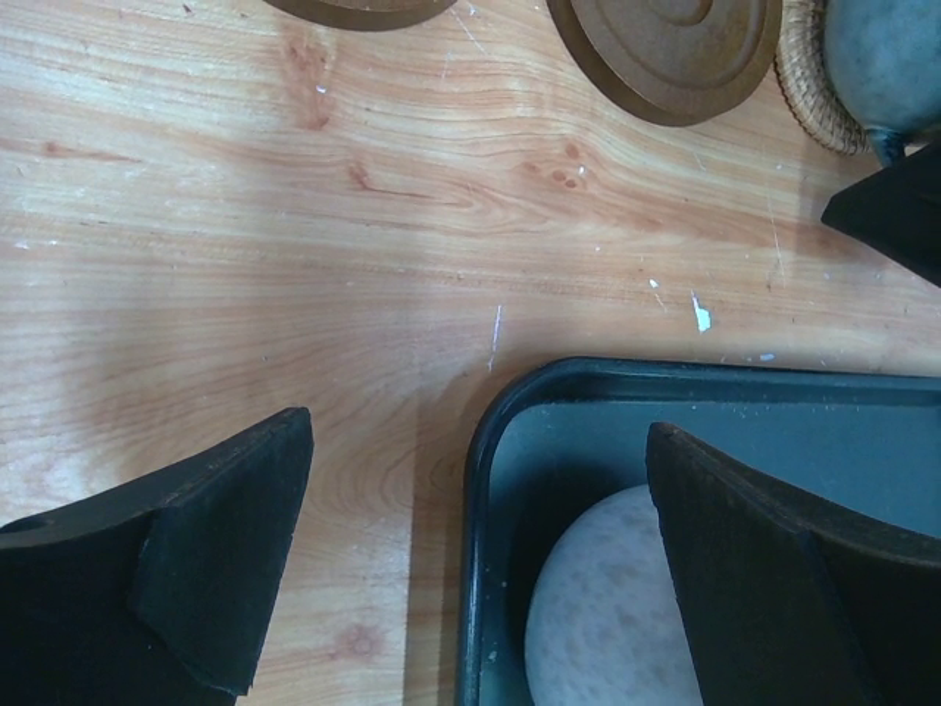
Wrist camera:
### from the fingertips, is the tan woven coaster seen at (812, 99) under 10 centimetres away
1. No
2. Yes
1. No

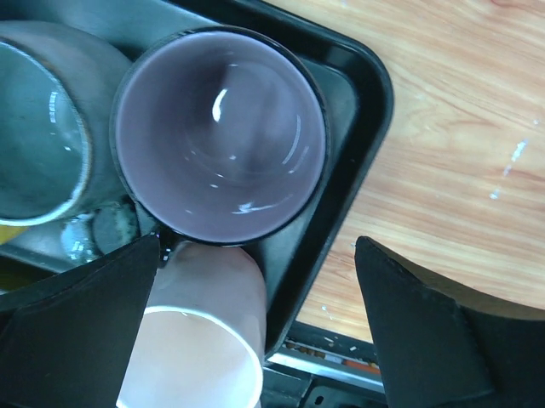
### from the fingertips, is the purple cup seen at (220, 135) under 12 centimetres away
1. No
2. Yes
2. Yes

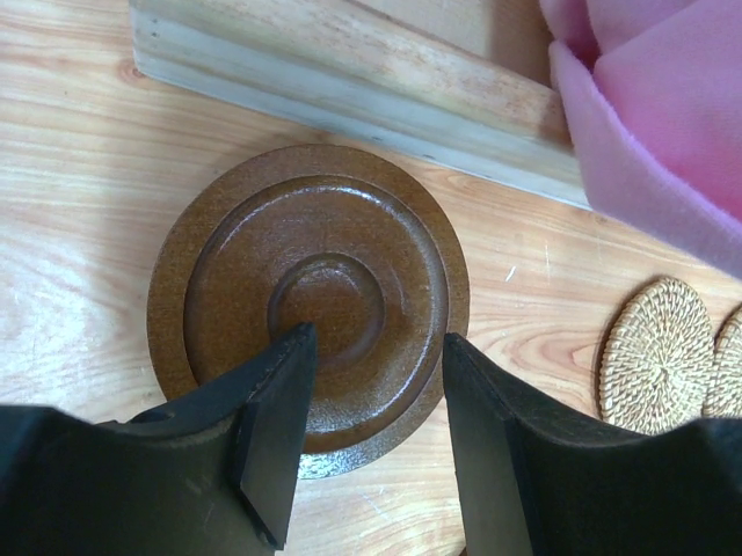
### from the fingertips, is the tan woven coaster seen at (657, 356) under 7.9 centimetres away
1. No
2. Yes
1. No

